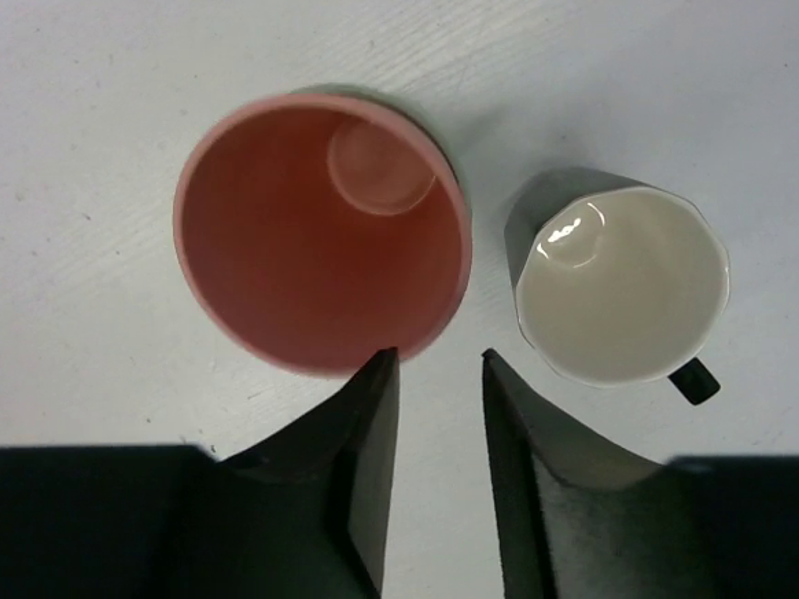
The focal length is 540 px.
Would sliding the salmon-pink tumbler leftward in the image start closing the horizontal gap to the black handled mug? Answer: no
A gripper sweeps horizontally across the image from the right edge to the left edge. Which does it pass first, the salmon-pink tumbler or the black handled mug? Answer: the black handled mug
